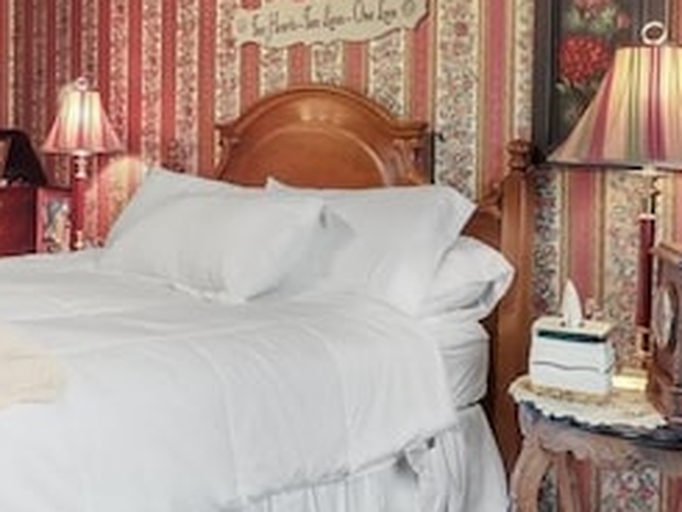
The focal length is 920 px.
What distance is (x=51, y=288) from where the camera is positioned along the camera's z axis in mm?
2587

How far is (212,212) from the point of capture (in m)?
2.87

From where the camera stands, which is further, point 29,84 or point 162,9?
point 29,84

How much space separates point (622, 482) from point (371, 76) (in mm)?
1501

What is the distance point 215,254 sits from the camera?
2.71 meters

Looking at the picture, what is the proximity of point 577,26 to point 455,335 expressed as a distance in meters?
0.94

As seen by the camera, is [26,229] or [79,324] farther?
[26,229]

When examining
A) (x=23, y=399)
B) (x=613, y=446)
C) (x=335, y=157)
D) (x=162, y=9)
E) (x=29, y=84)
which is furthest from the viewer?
(x=29, y=84)

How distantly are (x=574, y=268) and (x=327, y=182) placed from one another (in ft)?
2.98

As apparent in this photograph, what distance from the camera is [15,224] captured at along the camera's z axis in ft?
14.3

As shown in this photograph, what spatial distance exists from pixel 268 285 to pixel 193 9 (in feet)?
5.74

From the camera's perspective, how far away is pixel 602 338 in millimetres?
2224

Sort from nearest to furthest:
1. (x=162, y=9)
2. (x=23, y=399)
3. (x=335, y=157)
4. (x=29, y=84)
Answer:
(x=23, y=399) < (x=335, y=157) < (x=162, y=9) < (x=29, y=84)

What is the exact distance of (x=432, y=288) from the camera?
261 cm

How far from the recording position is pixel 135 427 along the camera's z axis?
1730mm

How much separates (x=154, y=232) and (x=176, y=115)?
1163mm

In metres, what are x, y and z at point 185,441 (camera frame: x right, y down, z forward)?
(-0.31, 0.37, 1.82)

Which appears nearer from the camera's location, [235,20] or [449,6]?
[449,6]

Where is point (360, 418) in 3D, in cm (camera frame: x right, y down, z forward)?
(3, 38, 223)

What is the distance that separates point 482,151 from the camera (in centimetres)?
301

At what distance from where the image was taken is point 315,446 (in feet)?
6.92

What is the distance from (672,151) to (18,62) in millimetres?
3787

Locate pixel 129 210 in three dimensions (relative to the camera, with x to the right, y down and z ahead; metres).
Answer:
(-0.79, -0.17, 3.35)
